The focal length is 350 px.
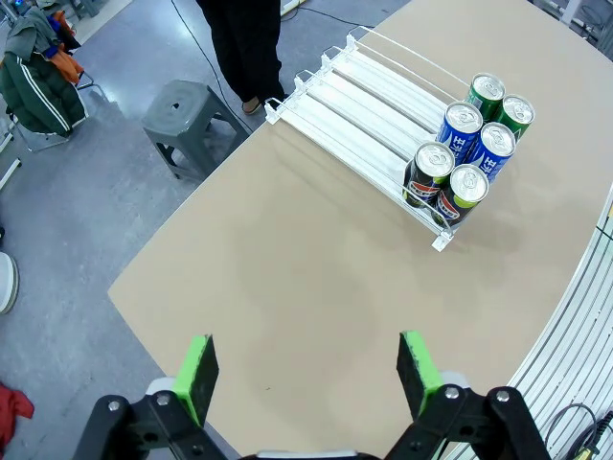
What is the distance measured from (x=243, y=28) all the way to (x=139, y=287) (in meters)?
0.952

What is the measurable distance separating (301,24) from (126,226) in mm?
1566

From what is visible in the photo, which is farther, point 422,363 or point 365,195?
point 365,195

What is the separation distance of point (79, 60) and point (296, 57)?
6.173 feet

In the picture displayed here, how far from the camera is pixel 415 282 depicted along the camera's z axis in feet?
1.612

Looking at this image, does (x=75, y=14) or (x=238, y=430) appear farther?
(x=75, y=14)

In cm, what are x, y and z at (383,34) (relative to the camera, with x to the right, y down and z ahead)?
(16.1, -42.1, 63.7)

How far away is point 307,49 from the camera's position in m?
1.818

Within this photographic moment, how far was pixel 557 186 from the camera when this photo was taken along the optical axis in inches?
19.70

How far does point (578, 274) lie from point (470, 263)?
1.113ft

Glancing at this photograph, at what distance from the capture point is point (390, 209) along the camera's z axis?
52.9 cm

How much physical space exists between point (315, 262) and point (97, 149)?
188.1 cm

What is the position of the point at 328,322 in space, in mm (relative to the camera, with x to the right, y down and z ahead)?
(29, 131, 491)

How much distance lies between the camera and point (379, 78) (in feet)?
1.960

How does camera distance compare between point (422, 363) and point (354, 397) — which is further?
point (354, 397)

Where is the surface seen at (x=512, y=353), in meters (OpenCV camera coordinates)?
(0.313, 0.184, 0.438)

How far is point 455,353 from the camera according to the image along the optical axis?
45.3 centimetres

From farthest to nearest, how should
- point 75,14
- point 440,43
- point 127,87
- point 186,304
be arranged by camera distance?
1. point 75,14
2. point 127,87
3. point 440,43
4. point 186,304

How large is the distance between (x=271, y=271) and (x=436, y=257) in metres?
0.253

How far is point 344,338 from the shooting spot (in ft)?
1.577

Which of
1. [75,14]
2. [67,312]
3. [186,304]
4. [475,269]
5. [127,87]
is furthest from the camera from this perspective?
[75,14]

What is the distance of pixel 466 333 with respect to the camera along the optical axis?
459mm

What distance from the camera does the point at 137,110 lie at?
1.823 m
